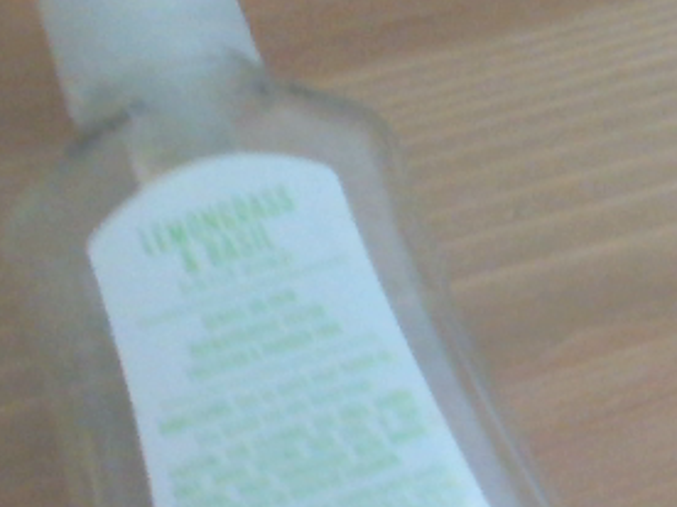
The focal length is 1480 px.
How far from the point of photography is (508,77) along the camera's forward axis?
0.27 metres

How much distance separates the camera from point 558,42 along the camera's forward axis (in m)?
0.27

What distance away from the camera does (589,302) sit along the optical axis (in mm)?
254

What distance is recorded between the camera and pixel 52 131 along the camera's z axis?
0.27m

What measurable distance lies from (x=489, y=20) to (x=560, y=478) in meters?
0.09

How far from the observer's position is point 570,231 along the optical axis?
0.26m

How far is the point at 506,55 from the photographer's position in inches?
10.77

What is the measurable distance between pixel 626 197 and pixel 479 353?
40 mm

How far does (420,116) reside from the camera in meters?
0.27

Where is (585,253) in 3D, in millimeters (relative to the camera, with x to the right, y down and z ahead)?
(43, 0, 258)

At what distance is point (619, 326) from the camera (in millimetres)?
252

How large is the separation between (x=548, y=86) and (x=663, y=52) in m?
0.02

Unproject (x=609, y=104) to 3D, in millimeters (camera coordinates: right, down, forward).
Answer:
(49, -27, 269)

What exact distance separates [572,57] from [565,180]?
0.083 ft

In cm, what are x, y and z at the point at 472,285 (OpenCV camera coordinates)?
(2.3, 0.5, 25.4)

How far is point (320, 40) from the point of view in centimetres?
27.5
